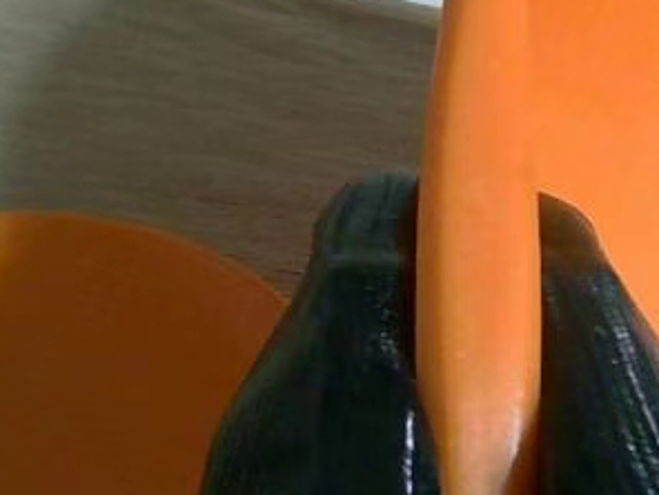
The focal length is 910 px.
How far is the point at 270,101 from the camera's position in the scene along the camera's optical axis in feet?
0.79

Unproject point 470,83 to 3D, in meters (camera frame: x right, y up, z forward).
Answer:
(0.011, 0.013, 0.069)

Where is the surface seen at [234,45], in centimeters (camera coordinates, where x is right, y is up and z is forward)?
(-2.7, 5.6, 25.1)

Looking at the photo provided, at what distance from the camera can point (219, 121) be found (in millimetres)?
231

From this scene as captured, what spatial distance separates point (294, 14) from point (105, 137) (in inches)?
3.03

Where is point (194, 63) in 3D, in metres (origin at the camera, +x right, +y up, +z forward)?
(-0.036, 0.050, 0.243)

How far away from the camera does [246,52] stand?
251 millimetres

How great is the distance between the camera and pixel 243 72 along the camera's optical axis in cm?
24.5

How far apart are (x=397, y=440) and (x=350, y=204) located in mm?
22

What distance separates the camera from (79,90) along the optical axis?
0.23 meters

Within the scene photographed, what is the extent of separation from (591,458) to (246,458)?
0.073 ft

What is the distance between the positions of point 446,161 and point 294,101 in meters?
0.18

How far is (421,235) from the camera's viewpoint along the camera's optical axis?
68 mm

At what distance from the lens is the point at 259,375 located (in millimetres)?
65

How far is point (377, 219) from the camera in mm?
71

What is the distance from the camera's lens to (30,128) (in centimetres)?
21.4
